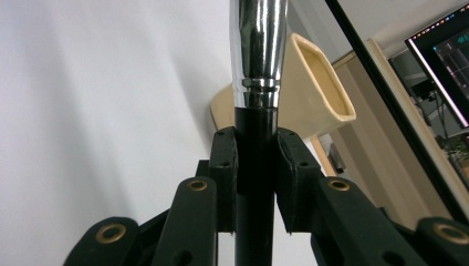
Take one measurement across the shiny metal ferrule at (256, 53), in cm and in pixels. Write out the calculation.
Actual size ≈ 1.6 cm
Endpoints: (231, 53), (283, 53)
Size in the image = 283 - 231 = 52 px
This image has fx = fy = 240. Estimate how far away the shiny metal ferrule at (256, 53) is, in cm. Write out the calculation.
Distance from the camera = focal length · actual size / size in the image = 240 · 1.6 / 52 = 7.4 cm
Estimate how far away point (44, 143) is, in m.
0.135
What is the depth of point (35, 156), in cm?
12.9
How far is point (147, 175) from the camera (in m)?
0.170
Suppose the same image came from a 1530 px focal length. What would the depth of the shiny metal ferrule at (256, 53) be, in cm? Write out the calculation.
Distance from the camera = focal length · actual size / size in the image = 1530 · 1.6 / 52 = 47.1 cm
